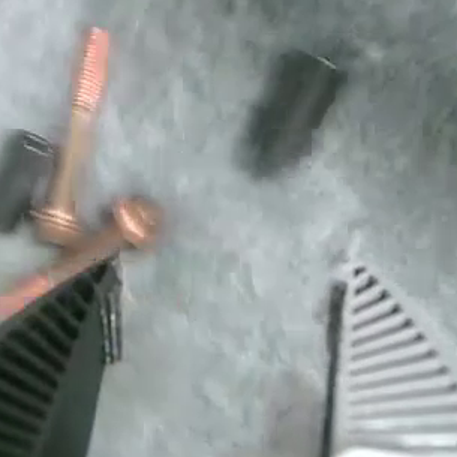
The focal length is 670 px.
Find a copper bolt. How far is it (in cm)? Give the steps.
Pixel: (59, 225)
Edge pixels: (53, 242), (87, 38)
Size in the image = sqrt((87 - 53)^2 + (242 - 38)^2) = 207 px
True size ≈ 7.4 cm
Distance = focal length * true size / size in the image = 670 * 7.4 / 207 = 24.0 cm
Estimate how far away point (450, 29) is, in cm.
20.2
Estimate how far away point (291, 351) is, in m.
0.22
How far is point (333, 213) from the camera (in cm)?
21.5
